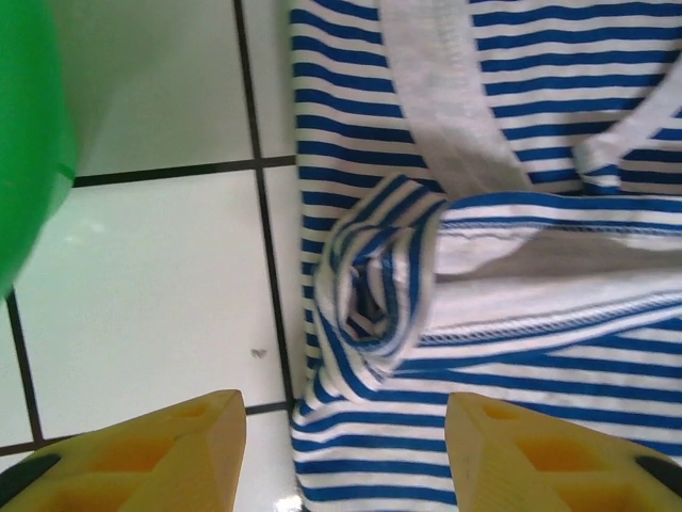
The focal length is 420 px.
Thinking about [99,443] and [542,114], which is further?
[542,114]

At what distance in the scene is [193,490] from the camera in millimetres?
64

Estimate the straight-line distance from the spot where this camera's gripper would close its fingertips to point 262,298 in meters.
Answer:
0.085

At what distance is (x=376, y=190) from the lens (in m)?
0.163

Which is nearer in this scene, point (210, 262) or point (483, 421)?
point (483, 421)

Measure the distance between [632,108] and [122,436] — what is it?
22.2 centimetres

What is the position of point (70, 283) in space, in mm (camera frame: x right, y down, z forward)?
(-103, 9, 161)

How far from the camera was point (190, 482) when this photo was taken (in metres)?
0.062

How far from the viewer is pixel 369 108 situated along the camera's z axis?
6.64 inches

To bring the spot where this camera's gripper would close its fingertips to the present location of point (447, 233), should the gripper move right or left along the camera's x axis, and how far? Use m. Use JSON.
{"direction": "right", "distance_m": 0.037}

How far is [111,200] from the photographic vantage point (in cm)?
16.0

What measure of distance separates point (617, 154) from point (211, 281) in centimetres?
17.7

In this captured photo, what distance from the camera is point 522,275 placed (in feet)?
0.534

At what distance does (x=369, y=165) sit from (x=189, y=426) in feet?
0.404

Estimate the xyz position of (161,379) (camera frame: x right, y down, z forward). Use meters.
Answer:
(-0.071, 0.048, 0.168)

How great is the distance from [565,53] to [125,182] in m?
0.187

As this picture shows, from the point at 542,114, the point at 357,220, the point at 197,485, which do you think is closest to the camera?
the point at 197,485

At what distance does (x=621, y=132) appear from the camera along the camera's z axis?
0.180 meters

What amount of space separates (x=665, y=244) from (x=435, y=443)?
127 mm

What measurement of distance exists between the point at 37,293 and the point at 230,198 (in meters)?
0.082

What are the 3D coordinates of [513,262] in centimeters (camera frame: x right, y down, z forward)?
(6.7, 0.2, 16.3)

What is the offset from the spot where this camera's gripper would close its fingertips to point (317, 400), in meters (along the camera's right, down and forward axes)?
(-0.010, 0.021, 0.071)

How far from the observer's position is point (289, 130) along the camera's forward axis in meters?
0.166

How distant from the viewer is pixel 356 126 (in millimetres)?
168

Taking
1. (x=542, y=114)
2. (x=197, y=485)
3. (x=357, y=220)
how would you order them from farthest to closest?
1. (x=542, y=114)
2. (x=357, y=220)
3. (x=197, y=485)

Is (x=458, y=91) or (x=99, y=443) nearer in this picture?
(x=99, y=443)

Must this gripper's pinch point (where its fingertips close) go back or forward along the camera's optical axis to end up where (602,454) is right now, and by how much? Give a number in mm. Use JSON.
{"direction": "back", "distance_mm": 29}
